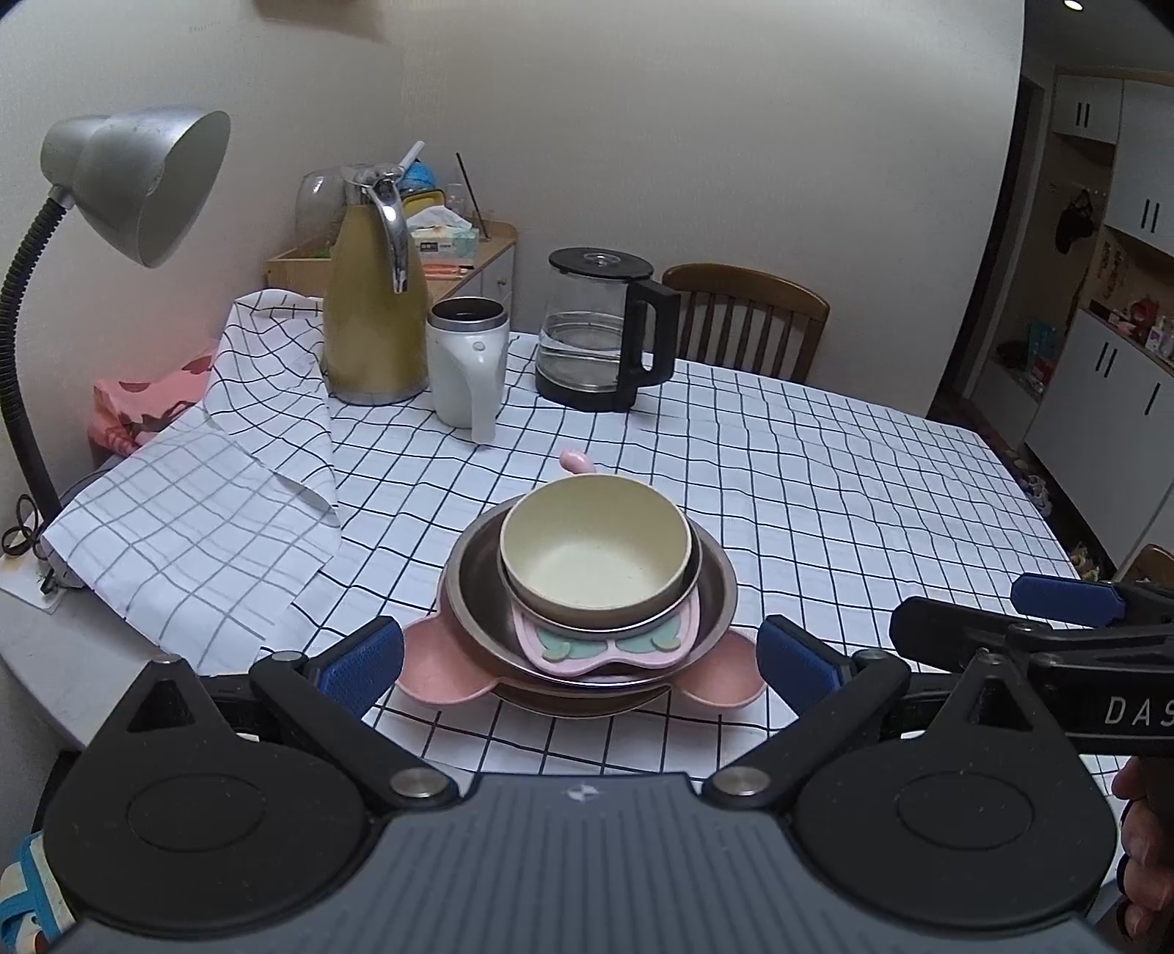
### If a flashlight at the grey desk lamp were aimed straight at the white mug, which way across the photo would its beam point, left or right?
right

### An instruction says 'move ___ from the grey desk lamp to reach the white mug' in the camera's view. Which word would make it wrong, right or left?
left

